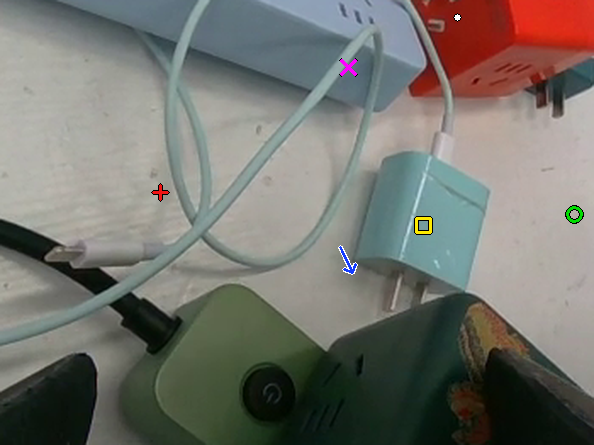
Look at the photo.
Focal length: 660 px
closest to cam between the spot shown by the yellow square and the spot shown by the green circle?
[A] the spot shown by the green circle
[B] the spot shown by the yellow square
[B]
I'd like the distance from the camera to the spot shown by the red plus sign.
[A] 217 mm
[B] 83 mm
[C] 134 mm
[A]
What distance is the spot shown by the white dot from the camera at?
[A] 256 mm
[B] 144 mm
[A]
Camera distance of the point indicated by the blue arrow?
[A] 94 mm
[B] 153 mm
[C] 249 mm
[C]
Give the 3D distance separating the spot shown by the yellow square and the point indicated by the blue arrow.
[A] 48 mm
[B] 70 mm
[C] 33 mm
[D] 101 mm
[C]
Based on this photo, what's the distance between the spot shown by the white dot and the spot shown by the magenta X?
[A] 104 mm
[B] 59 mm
[B]
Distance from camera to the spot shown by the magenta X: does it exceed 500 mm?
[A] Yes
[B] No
[B]
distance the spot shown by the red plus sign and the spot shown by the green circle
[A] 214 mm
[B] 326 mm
[A]
